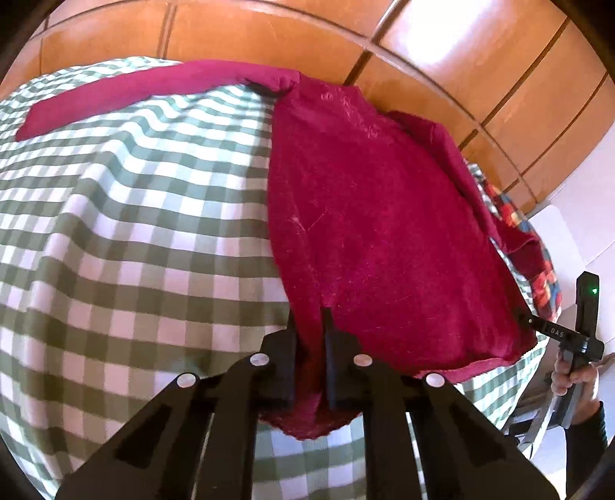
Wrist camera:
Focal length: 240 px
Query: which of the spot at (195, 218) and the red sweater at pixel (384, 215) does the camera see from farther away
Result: The red sweater at pixel (384, 215)
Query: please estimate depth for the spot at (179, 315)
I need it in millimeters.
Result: 109 millimeters
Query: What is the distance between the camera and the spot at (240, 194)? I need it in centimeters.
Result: 16.9 centimeters
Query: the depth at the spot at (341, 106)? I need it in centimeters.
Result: 29.5 centimeters
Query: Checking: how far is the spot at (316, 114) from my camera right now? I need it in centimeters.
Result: 26.1 centimeters
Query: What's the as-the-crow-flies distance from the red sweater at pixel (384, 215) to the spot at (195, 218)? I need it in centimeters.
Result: 15.5 centimeters
